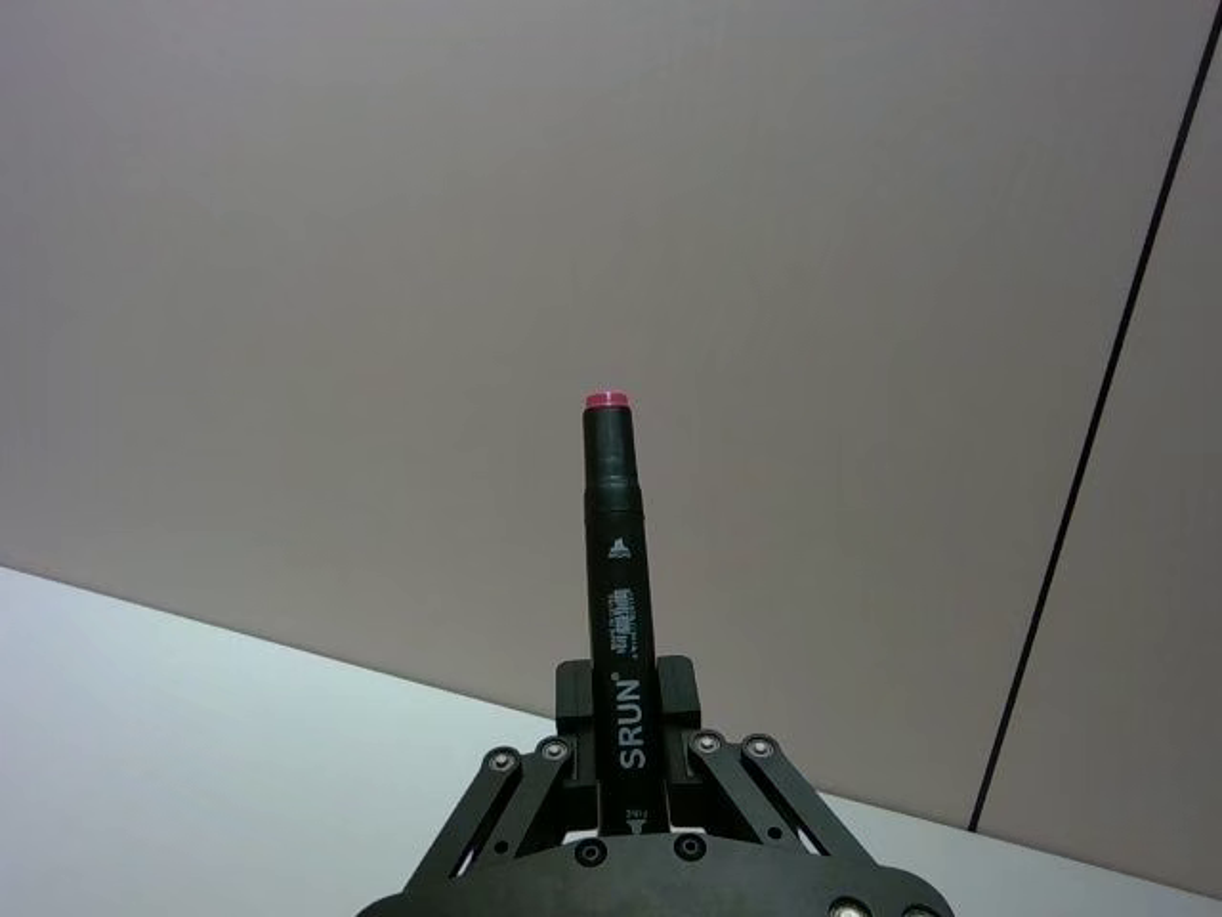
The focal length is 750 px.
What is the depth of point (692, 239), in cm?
42.1
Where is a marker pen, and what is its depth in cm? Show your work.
Pixel: (617, 564)
Edge pixels: (589, 615), (650, 610)
Span in pixels = √((650 - 589)² + (615 - 610)²) = 61 px
True span ≈ 1.3 cm
Distance = focal length × true span / span in pixels = 750 × 1.3 / 61 = 16.0 cm
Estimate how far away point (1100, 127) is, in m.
0.355
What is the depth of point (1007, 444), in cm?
40.0
